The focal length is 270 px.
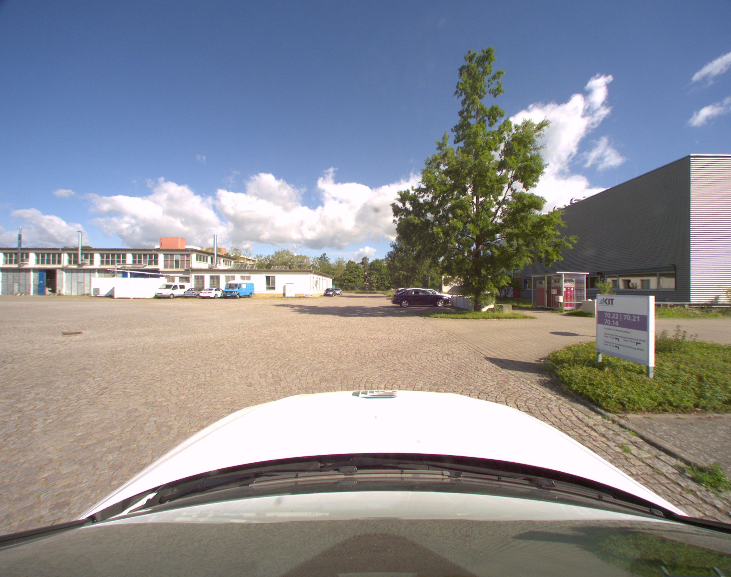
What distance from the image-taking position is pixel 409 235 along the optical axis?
1442cm

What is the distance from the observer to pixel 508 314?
13.6 meters

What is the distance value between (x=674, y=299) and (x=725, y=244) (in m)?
3.65

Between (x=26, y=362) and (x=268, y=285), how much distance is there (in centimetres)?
3760

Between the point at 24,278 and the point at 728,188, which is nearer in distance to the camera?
the point at 728,188

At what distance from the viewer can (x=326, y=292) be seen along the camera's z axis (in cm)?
4782

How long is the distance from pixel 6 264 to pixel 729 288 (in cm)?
8168

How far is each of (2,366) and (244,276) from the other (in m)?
38.7

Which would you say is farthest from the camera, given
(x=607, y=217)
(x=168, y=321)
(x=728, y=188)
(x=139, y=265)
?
(x=139, y=265)

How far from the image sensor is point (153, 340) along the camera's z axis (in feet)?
26.3

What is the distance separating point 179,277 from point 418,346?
1879 inches

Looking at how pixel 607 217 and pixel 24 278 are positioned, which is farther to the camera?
pixel 24 278

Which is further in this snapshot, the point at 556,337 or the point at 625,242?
the point at 625,242

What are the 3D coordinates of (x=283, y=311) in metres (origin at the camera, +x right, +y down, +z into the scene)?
(-5.98, 1.70, 18.87)

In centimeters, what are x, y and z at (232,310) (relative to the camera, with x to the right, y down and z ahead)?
(-932, 160, 1850)

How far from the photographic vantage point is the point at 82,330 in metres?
10.8

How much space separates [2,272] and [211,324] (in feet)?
198

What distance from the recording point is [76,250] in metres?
42.7

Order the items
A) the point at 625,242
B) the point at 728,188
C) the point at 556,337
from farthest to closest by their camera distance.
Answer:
the point at 625,242, the point at 728,188, the point at 556,337

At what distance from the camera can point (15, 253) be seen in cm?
4298

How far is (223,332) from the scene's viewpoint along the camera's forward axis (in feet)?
30.8

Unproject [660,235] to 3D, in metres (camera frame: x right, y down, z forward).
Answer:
(17.70, -3.07, 16.70)

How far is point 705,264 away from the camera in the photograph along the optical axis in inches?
596
